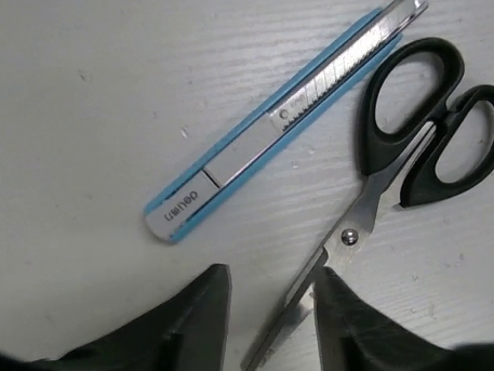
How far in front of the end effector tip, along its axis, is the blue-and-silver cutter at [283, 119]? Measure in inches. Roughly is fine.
2 in
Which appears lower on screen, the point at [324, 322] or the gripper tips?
The point at [324, 322]
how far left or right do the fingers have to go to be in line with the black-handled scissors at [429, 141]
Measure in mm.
Right by 66 mm
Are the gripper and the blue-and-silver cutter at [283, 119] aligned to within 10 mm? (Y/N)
N
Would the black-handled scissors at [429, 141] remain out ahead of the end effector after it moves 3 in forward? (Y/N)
N
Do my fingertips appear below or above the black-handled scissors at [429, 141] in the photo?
Below
